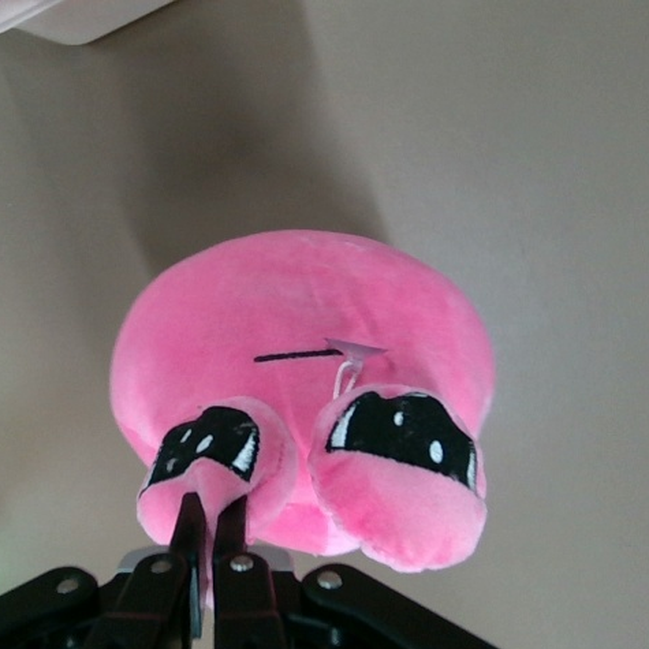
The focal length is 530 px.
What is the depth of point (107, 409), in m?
0.534
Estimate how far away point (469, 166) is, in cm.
41.8
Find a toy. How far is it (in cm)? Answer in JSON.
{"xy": [305, 372], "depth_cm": 20.0}
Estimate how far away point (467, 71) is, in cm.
40.3
